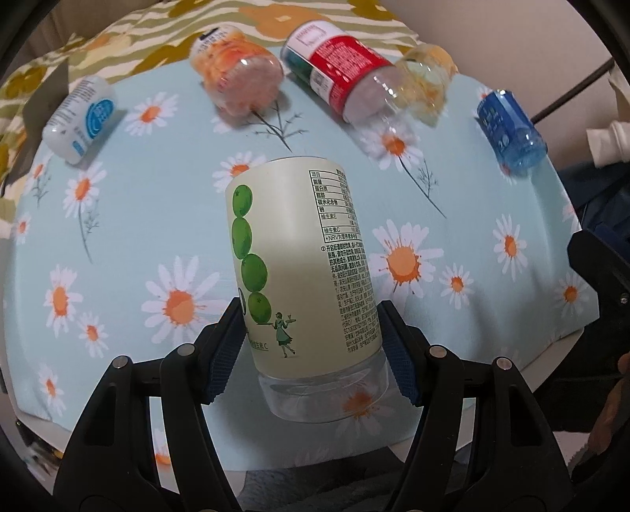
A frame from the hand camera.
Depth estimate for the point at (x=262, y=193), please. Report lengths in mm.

89

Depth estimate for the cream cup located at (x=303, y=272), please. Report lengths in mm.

84

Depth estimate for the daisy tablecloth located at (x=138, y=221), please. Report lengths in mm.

146

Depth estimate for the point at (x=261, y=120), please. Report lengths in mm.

181

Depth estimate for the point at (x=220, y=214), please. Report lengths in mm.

156

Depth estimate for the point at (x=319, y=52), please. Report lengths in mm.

150

